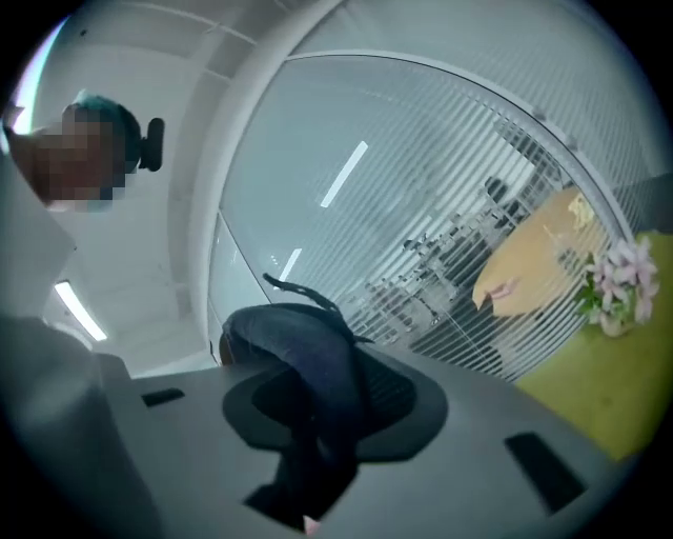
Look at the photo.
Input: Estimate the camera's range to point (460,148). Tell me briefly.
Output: Seen from the camera, point (460,148) lies at a depth of 0.263 m.
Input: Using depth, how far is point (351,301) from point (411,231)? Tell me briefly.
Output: The distance from point (351,301) to point (411,231) is 0.276 m.
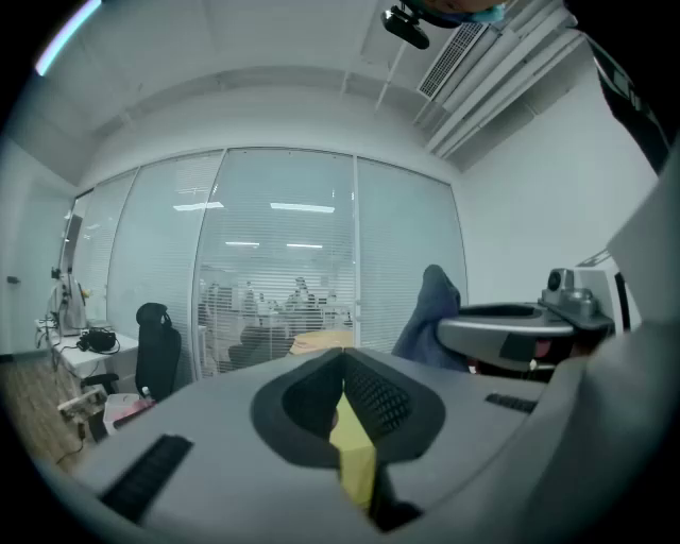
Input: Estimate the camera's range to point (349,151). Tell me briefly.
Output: Seen from the camera, point (349,151) lies at a depth of 1.170 m.
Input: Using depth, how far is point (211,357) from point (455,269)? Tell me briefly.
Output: The distance from point (211,357) to point (455,269) is 1.993 m.
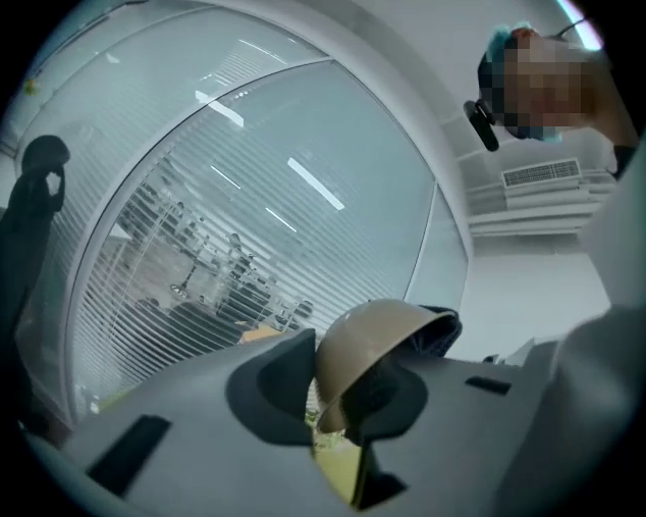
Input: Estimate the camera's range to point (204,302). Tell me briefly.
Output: Seen from the camera, point (204,302) lies at a depth of 0.335 m.
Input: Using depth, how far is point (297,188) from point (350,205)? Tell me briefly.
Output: The distance from point (297,188) to point (350,205) is 0.204 m.
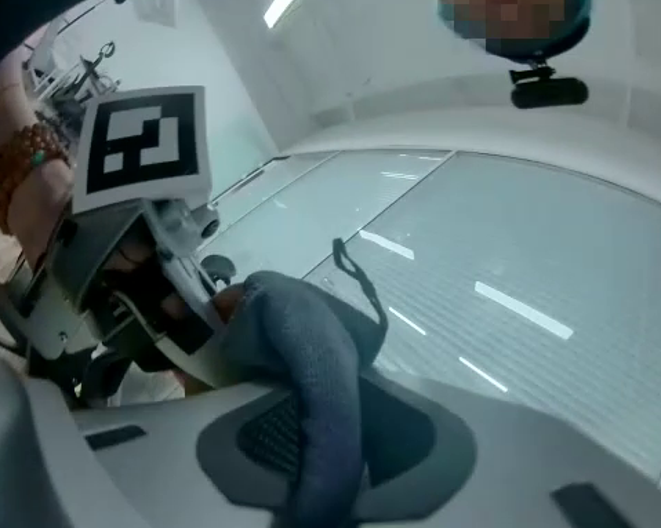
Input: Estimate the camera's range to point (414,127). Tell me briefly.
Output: Seen from the camera, point (414,127) lies at a depth of 1.502 m.
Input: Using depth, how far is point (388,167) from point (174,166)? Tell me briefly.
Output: The distance from point (388,167) to point (174,166) is 1.269 m.
